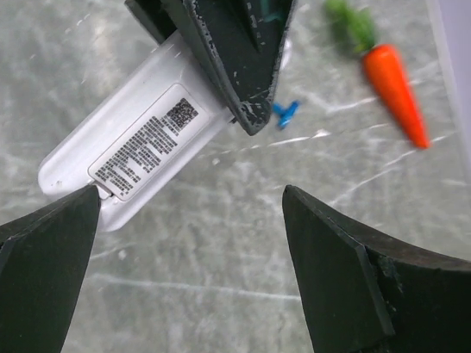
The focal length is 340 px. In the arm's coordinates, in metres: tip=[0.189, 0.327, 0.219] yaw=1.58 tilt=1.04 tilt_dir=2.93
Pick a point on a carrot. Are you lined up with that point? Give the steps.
Carrot: pixel (381, 63)
Spot straight below the gripper: (124, 194)
Offset right in the image ≈ 0.342 m
Offset up in the image ≈ 0.182 m
Image right, in the arm's axes = (cos(yaw), sin(yaw)) = (cos(1.58), sin(1.58)) = (-0.009, 1.000)
Image up, in the arm's axes = (-sin(yaw), cos(yaw)) = (-1.000, -0.009)
Move = offset right * image right + offset up * image up = 0.342 * (-0.009, 1.000) + 0.182 * (-1.000, -0.009) = (-0.185, 0.340) m
New position = tip + move = (0.189, 0.327) + (-0.185, 0.340) = (0.004, 0.667) m
Length of the move = sqrt((-0.185)^2 + 0.340^2) = 0.387 m
Lined up (within 0.02 m)? 0.387 >= 0.02, so no
